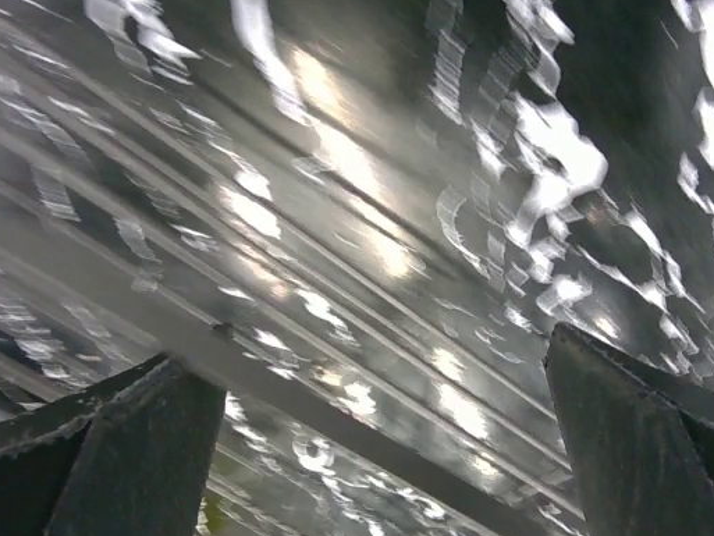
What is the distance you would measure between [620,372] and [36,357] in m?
0.356

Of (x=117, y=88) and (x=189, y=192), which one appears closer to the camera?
(x=117, y=88)

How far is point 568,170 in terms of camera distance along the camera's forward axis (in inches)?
7.67

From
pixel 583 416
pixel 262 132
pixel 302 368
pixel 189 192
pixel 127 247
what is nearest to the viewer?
pixel 583 416

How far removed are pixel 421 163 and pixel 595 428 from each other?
125 mm

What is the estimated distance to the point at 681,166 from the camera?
0.183 metres

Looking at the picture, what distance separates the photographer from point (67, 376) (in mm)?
357

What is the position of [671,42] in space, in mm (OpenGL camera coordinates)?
(98, 70, -161)

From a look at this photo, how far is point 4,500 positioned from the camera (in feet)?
0.215

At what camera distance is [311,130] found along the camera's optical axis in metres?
0.211

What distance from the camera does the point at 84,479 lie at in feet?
0.265

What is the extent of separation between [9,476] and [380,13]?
0.164 meters

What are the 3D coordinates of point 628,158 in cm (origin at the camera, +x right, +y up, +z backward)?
(9.6, 3.9, -18.6)

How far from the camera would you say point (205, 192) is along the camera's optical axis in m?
0.242

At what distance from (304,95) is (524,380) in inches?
6.63

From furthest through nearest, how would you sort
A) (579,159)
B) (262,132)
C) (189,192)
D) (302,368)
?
(302,368)
(189,192)
(262,132)
(579,159)

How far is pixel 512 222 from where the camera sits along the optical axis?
213 mm

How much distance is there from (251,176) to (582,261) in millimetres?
141

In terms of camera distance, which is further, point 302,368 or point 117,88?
point 302,368

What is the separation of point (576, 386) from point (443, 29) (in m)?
0.121

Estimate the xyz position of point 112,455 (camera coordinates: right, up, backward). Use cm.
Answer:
(-3.9, -3.0, -8.8)

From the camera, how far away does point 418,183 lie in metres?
0.213

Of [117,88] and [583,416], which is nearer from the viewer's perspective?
[583,416]
